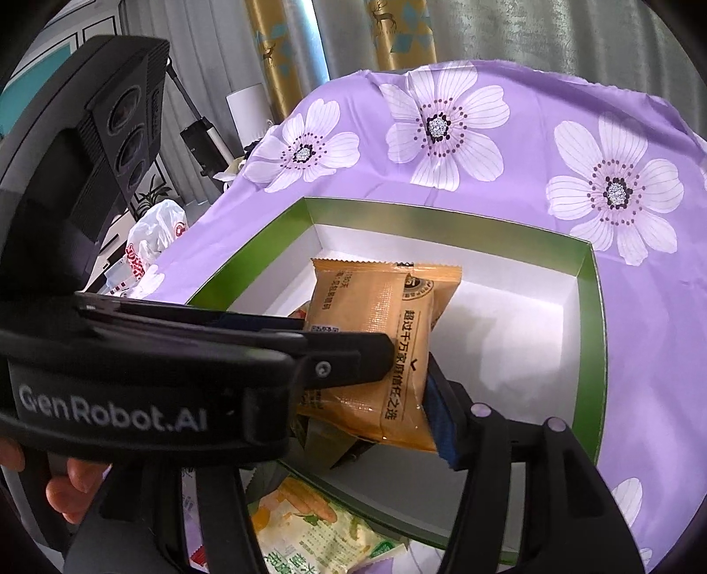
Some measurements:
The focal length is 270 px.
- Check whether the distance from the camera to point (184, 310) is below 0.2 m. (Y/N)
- Y
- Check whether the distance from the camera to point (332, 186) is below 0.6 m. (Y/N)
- Y
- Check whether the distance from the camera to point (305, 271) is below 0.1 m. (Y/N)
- N
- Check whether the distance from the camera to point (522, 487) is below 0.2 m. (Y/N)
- Y
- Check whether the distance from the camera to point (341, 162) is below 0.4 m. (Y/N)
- N
